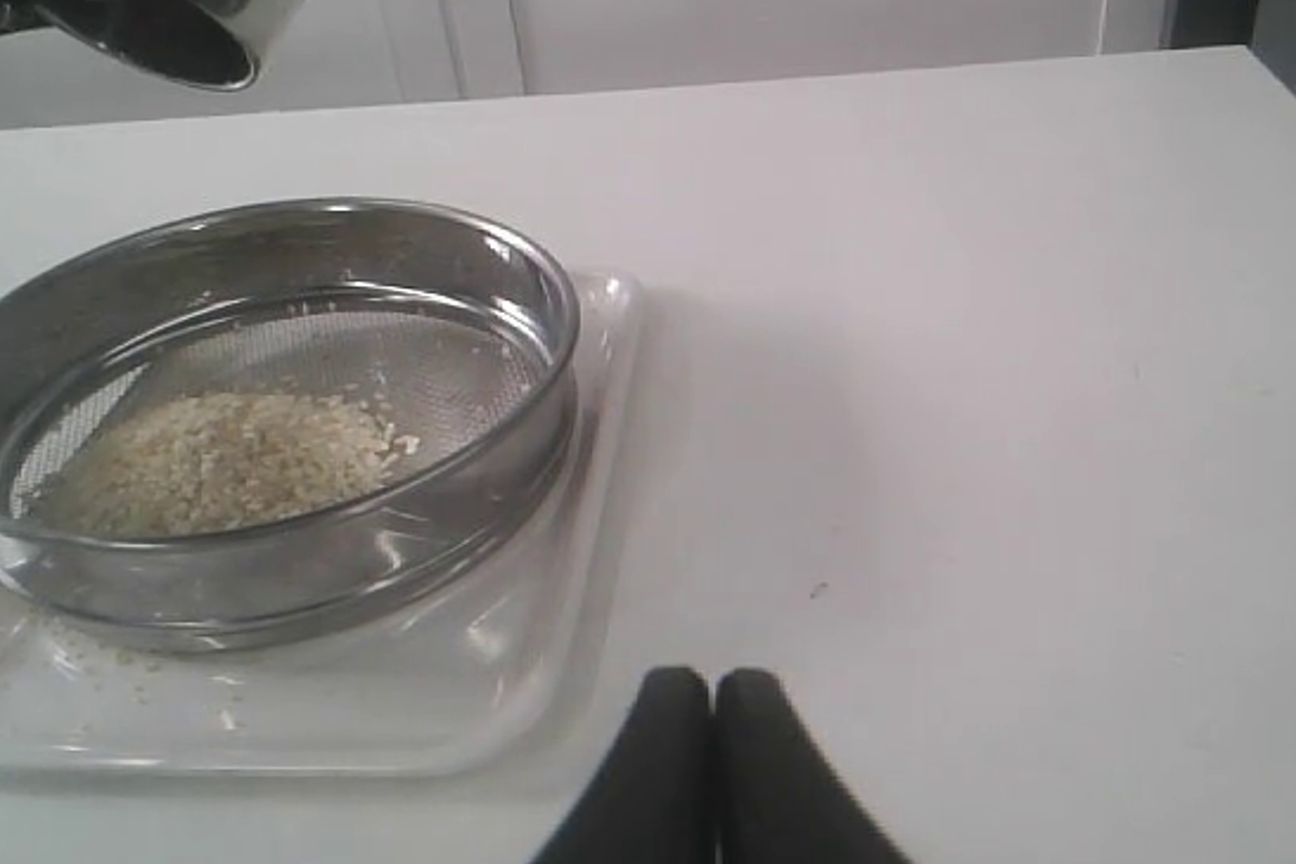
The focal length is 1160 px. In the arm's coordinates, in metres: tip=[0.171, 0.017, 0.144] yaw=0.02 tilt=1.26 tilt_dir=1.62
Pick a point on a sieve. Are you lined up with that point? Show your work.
Sieve: pixel (425, 313)
Going straight down, the gripper lands: below the image
Offset right in the image ≈ -0.117 m
Offset up in the image ≈ 0.331 m
Image right, in the arm's axes = (cos(yaw), sin(yaw)) = (cos(0.02), sin(0.02)) = (1.000, 0.020)
Image up, in the arm's axes = (-sin(yaw), cos(yaw)) = (-0.020, 1.000)
Move = offset right · image right + offset up · image up = -0.117 · (1.000, 0.020) + 0.331 · (-0.020, 1.000) = (-0.124, 0.329) m
Goal = tip + move = (0.171, 0.017) + (-0.124, 0.329) = (0.047, 0.346) m
Length of the move = √((-0.124)² + 0.329²) = 0.352 m
Lined up (within 0.02 m)? 0.352 ≥ 0.02, so no
